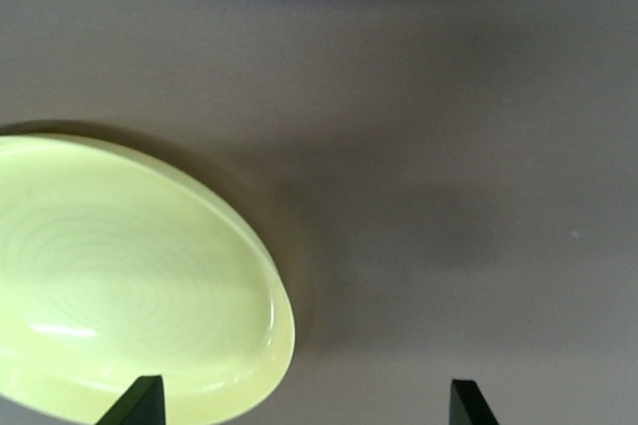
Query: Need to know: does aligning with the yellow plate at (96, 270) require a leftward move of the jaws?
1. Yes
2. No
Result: 1
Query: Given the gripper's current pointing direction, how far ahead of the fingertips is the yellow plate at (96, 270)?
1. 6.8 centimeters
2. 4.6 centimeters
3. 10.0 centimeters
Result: 1
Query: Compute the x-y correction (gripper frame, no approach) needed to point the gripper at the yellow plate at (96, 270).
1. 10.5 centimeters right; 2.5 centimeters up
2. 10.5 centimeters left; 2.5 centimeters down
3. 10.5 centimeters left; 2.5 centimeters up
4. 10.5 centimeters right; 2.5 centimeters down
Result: 3
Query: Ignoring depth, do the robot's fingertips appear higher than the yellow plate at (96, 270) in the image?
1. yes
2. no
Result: 2
